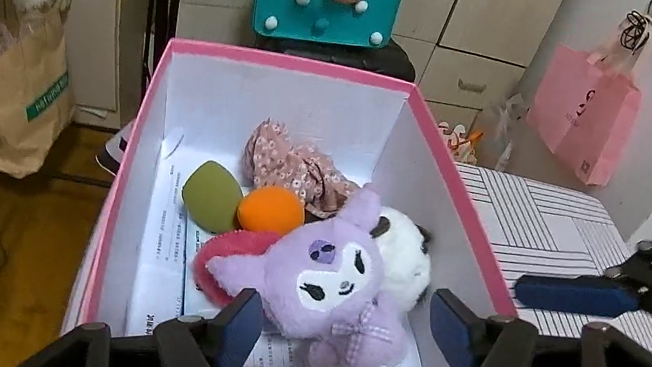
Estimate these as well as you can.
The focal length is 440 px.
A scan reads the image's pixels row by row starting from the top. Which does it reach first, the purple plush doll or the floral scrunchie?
The floral scrunchie

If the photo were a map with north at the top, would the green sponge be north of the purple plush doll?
Yes

